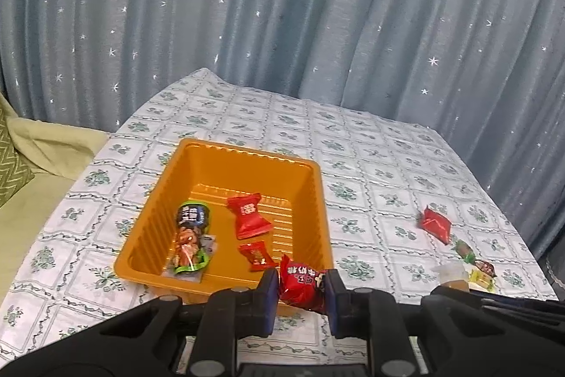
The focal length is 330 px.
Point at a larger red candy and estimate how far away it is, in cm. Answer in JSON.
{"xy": [248, 215], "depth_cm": 43.3}
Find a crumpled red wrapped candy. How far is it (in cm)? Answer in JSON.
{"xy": [302, 281], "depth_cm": 14.1}
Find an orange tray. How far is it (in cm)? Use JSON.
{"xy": [312, 200], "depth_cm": 44.8}
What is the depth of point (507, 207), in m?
1.335
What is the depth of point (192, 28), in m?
0.833
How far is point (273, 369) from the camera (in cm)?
6.0
